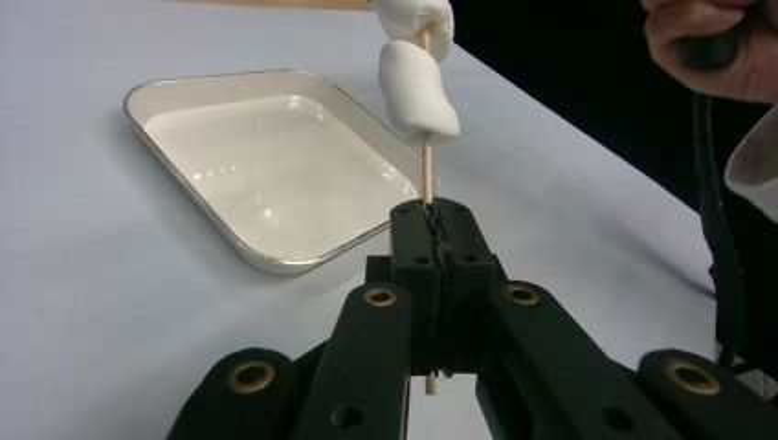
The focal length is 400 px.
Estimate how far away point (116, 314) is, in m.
0.154
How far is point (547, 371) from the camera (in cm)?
5.5
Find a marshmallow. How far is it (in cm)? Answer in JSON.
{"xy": [419, 109], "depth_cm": 12.0}
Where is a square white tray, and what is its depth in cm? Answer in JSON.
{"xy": [296, 169], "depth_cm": 24.9}
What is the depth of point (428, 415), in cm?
17.3
